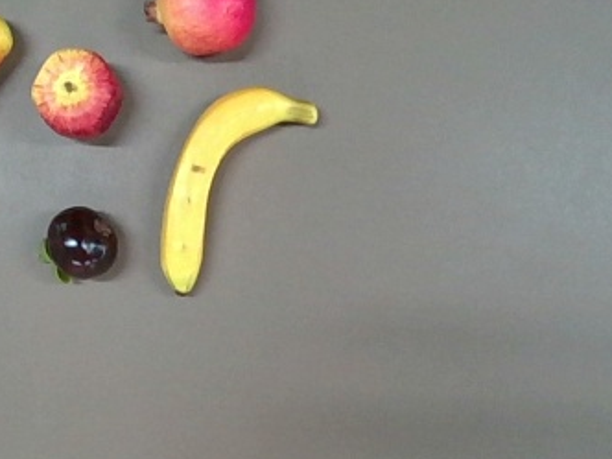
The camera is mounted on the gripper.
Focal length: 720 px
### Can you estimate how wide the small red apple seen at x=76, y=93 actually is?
2.7 inches.

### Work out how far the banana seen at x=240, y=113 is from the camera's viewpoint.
22.8 inches.

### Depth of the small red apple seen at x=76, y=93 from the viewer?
21.8 inches.

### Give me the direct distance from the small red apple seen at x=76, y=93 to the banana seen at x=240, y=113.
5.2 inches.

